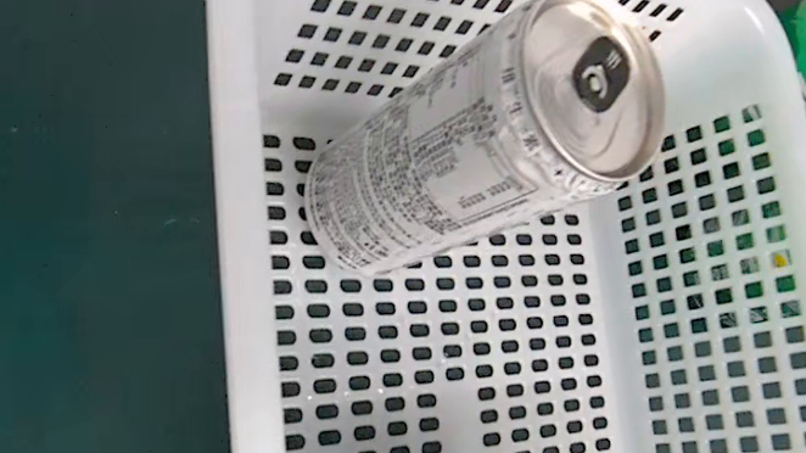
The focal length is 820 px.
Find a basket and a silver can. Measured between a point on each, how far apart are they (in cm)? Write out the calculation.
Basket: at (592, 392), depth ≈ 38.7 cm
Silver can: at (527, 123), depth ≈ 21.5 cm
Gap in the image plane ≈ 10.3 cm
Depth gap = 38.7 - 21.5 = 17.2 cm
Total distance = √(gap in the image plane² + depth gap²) = √(10.3² + 17.2²) = 20.0 cm
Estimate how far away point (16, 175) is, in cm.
28.0
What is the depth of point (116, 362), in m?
0.285
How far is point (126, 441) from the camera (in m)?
0.281
